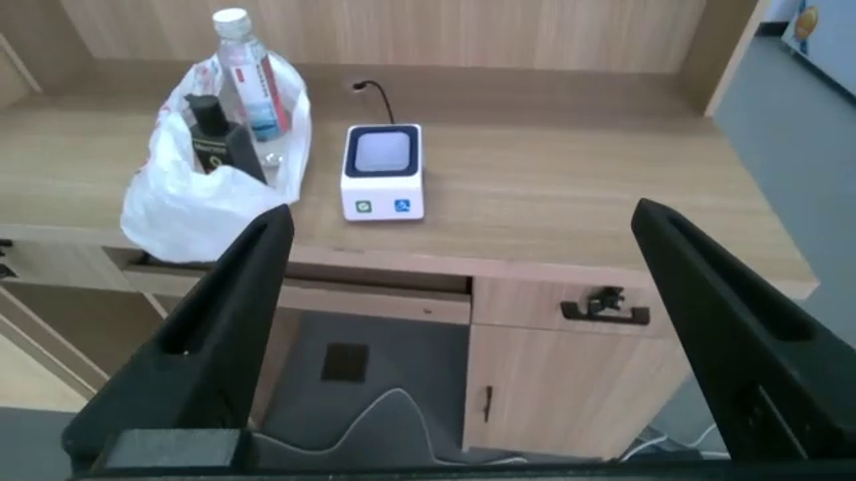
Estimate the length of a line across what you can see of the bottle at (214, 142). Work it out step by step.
True span ≈ 6.0 cm
Edge pixels: (194, 149), (247, 131)
Span in the image = sqrt((247 - 194)^2 + (149 - 131)^2) = 56 px
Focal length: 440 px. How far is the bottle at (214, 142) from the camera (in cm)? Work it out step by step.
Depth = focal length * true span / span in the image = 440 * 6.0 / 56 = 47.1 cm
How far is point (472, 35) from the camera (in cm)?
77.8
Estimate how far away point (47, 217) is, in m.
0.554
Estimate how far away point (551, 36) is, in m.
0.766
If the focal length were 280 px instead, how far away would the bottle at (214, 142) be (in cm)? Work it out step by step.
Depth = focal length * true span / span in the image = 280 * 6.0 / 56 = 30.0 cm
